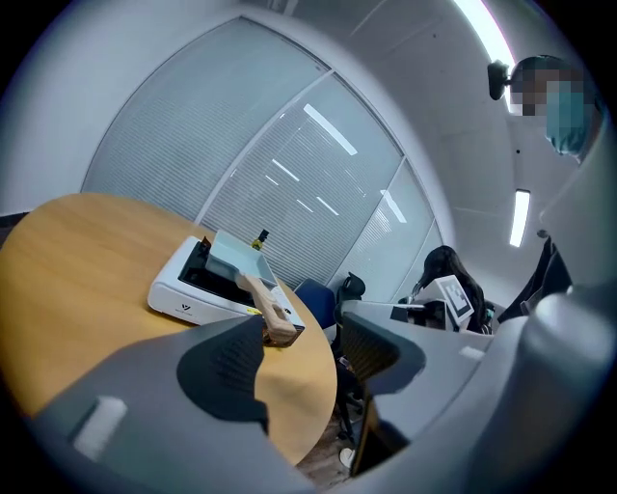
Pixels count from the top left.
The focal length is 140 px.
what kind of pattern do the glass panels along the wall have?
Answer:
fine horizontal lines, like blinds
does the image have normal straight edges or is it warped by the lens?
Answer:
warped, like a fisheye lens
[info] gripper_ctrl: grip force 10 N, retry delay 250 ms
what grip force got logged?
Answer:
10 N
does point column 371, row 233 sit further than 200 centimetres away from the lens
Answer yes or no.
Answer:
No
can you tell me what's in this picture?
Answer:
a gripper with black fingers is over a wooden table holding a white device with an open lid, in an office with glass partitions and a masked person off to the right.
